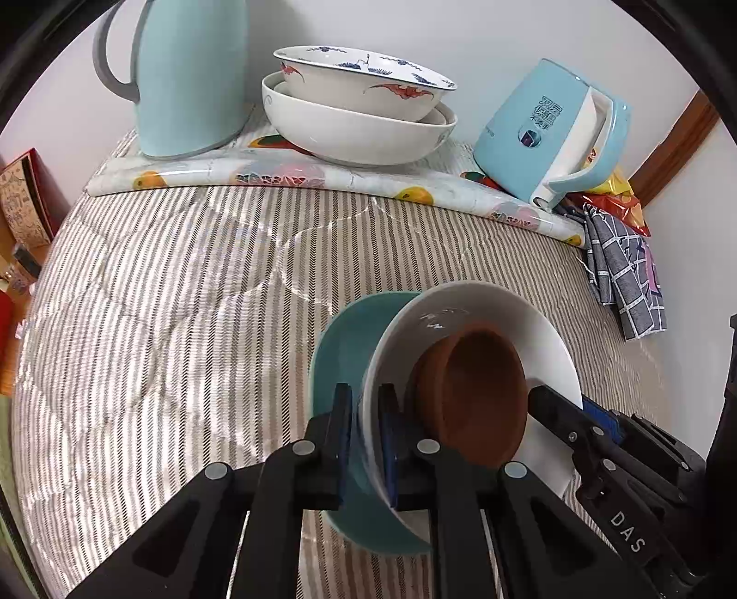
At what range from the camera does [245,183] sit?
21.4 cm

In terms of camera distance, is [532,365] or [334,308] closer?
[532,365]

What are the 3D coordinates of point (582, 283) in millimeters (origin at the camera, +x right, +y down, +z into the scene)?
(286, -28, 301)

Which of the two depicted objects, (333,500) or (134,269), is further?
(134,269)

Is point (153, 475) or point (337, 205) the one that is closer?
point (153, 475)

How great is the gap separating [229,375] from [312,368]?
0.063m

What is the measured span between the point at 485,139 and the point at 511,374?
32.7 centimetres

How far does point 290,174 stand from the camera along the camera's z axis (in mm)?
216

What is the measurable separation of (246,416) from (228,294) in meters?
0.081

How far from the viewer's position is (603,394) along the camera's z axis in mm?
227

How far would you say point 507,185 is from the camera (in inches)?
12.42

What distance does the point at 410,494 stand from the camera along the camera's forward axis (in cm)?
6.2

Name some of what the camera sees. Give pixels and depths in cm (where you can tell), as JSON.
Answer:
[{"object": "fruit-print mat", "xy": [295, 177], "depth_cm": 21.8}, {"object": "teal plate", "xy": [343, 341], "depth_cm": 13.9}, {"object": "grey checked cloth", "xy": [627, 272]}, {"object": "blue electric kettle", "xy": [549, 133], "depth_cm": 24.0}, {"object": "small brown bowl", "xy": [479, 392], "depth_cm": 12.8}, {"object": "white bowl", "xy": [516, 318], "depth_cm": 13.5}]

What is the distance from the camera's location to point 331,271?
203 millimetres

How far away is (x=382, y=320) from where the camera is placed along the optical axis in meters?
0.150

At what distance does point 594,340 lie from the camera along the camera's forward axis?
0.258m

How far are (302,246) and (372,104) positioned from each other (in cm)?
12.9

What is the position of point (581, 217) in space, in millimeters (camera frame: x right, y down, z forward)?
(308, -126, 316)
